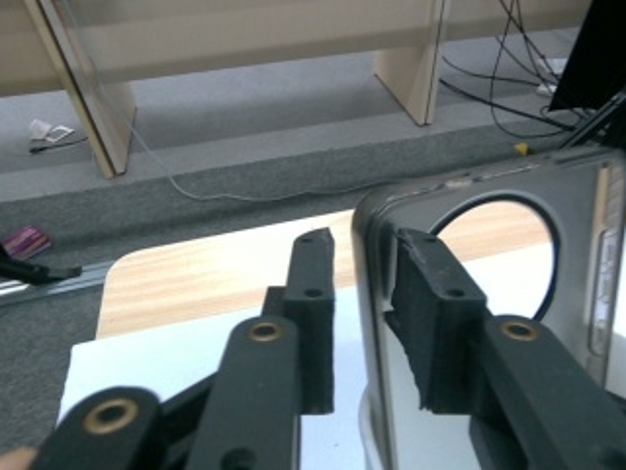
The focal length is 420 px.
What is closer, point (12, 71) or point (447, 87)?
point (12, 71)

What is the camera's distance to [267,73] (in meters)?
2.169

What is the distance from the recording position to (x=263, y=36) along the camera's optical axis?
4.489 feet

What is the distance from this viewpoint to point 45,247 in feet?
4.238

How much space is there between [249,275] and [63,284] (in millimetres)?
1075

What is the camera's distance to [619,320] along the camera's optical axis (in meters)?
0.246

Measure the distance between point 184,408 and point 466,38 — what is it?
1704mm

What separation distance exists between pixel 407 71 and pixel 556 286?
1.737 meters

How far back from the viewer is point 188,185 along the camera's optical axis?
1507 mm

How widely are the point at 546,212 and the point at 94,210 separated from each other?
1.532 meters

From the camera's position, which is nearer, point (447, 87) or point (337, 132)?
point (337, 132)

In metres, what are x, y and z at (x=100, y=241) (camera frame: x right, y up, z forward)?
(-0.648, -0.021, 1.314)

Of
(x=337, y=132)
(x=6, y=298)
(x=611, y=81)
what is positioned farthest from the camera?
(x=337, y=132)

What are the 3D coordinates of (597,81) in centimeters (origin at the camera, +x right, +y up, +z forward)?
(88.7, 47.9, 127.6)

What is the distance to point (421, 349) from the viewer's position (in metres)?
0.080

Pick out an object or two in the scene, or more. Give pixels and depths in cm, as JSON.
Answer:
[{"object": "dark grey phone case", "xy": [491, 275], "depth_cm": 27.6}]

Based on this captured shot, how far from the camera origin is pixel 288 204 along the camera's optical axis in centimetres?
140.2

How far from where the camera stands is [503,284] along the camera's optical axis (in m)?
0.269
